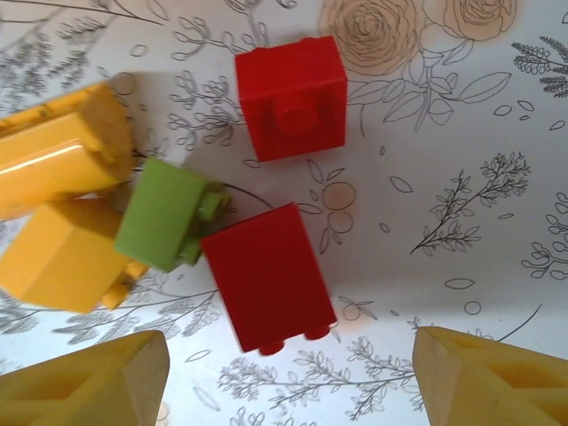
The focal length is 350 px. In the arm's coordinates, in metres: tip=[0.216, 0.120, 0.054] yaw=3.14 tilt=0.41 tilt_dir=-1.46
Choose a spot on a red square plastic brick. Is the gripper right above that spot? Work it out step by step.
Red square plastic brick: at (263, 264)
Going straight down, the gripper lands at: (292, 326)
Offset right in the image ≈ -0.009 m
Offset up in the image ≈ 0.020 m
Image right, in the arm's axes = (cos(yaw), sin(yaw)) = (cos(3.14), sin(3.14)) = (-1.000, 0.002)
Image up, in the arm's axes = (-sin(yaw), cos(yaw)) = (-0.002, -1.000)
Move = offset right × image right + offset up × image up = -0.009 × (-1.000, 0.002) + 0.020 × (-0.002, -1.000) = (0.009, -0.020) m
Goal = tip + move = (0.216, 0.120) + (0.009, -0.020) = (0.225, 0.100) m
Length of the move = √(0.009² + (-0.020)²) = 0.022 m
Lined up (within 0.02 m)? 0.022 ≥ 0.02, so no
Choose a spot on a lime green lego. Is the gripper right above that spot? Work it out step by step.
Lime green lego: at (174, 201)
Going straight down, the gripper lands at: (292, 326)
Offset right in the image ≈ -0.035 m
Offset up in the image ≈ 0.039 m
Image right, in the arm's axes = (cos(yaw), sin(yaw)) = (cos(3.14), sin(3.14)) = (-1.000, 0.002)
Image up, in the arm's axes = (-sin(yaw), cos(yaw)) = (-0.002, -1.000)
Move = offset right × image right + offset up × image up = -0.035 × (-1.000, 0.002) + 0.039 × (-0.002, -1.000) = (0.035, -0.039) m
Goal = tip + move = (0.216, 0.120) + (0.035, -0.039) = (0.251, 0.081) m
Length of the move = √(0.035² + (-0.039)²) = 0.052 m
Lined up (within 0.02 m)? 0.052 ≥ 0.02, so no
